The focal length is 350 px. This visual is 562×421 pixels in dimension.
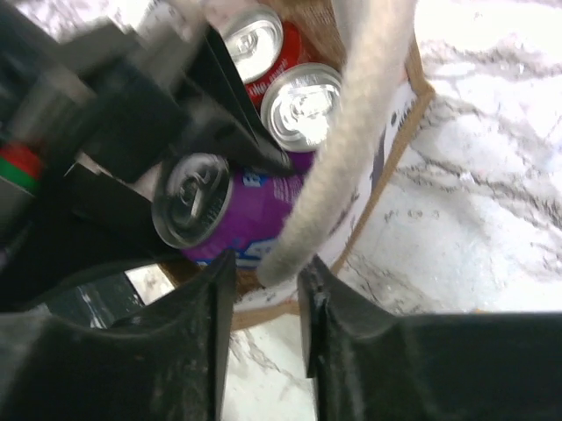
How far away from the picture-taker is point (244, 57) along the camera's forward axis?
22.7 cm

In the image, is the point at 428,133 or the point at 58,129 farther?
the point at 428,133

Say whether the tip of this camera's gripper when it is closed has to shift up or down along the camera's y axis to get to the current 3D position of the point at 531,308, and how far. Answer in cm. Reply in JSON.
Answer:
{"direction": "down", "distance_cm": 4.9}

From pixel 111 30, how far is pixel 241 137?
0.059 metres

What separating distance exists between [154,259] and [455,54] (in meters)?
0.280

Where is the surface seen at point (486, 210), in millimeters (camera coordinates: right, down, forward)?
(153, -1, 258)

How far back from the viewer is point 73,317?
42.4 centimetres

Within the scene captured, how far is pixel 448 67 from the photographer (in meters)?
0.283

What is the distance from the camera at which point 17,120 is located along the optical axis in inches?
2.80

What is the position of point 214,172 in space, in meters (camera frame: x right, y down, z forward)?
(-0.031, -0.018, 0.157)

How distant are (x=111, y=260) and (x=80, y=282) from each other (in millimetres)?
14

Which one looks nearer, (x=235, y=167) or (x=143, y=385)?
(x=143, y=385)

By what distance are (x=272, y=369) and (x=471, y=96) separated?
287 mm

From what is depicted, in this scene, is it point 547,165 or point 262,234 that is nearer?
point 262,234

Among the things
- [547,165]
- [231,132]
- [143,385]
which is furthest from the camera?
[547,165]

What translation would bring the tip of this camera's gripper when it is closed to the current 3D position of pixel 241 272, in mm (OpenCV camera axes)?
(-14, 13, 30)

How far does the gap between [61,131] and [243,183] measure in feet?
0.284

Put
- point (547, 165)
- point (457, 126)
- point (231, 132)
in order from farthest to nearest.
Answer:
point (457, 126) > point (547, 165) > point (231, 132)

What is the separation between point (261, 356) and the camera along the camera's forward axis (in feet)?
1.044

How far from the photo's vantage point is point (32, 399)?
0.132ft

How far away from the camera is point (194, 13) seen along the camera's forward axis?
0.227m

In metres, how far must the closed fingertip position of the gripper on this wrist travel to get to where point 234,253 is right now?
0.017

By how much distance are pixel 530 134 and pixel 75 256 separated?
0.300m

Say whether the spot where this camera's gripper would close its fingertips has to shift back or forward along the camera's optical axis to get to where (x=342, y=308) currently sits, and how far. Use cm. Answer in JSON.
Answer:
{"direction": "back", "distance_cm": 6.1}

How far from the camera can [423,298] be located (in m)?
0.268

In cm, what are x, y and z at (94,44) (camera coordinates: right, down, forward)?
(-5.7, -5.1, 10.3)

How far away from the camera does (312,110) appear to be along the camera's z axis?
202 millimetres
